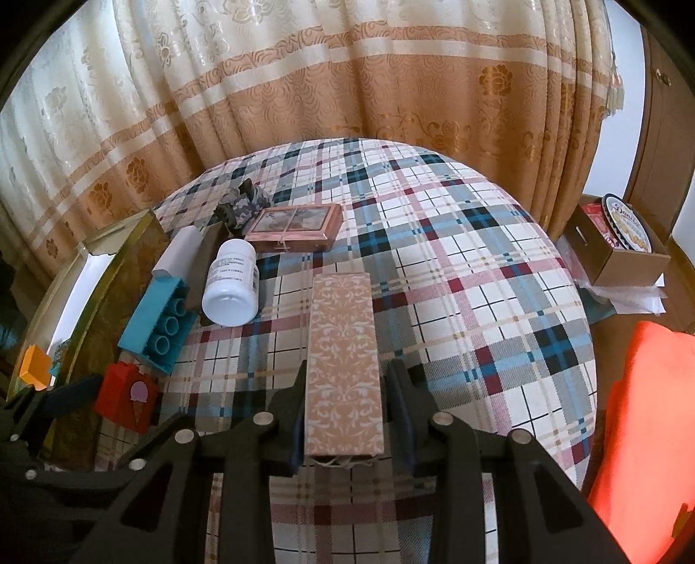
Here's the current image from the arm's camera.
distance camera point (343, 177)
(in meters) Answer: 0.258 m
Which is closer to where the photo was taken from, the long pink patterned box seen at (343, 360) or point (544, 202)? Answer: the long pink patterned box seen at (343, 360)
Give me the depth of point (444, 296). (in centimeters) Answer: 14.3 cm
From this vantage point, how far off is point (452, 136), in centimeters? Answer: 45.4 cm
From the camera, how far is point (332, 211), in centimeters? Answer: 19.5 cm
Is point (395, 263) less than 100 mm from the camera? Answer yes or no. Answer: no
